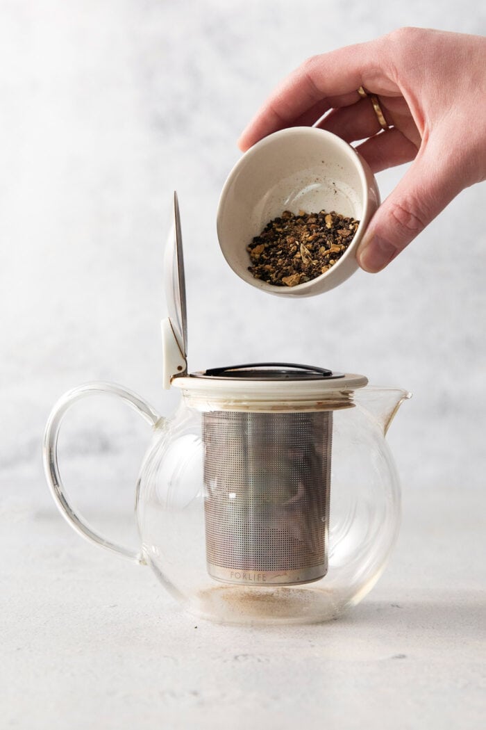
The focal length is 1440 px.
Q: Between the gold ring @ (x=375, y=107) and the glass teapot @ (x=256, y=482), what's the distance?
A: about 0.200 m
Q: Between the spot at (x=187, y=571) and the spot at (x=264, y=500), what's the distance?
A: about 0.043 m
Q: Between the spot at (x=285, y=508) and the white ceramic bowl @ (x=294, y=190), what's the distance?
A: about 0.141 m
Q: camera to the gold ring @ (x=375, y=107) distance pls
A: about 0.638 m
Q: What is the depth value of the glass teapot @ (x=256, y=482)?
A: about 0.525 m
Q: Estimate depth: the white ceramic bowl @ (x=294, y=190).
A: about 0.593 m
Q: How far away does the spot at (x=187, y=571) sit from the point where this was shot?
A: about 0.541 m
